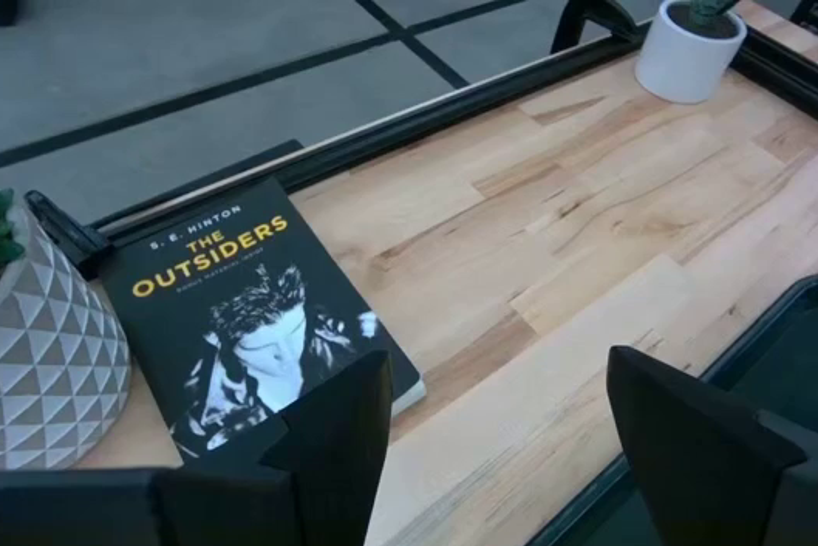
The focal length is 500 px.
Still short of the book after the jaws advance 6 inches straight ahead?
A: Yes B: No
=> A
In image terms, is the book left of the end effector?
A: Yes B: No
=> A
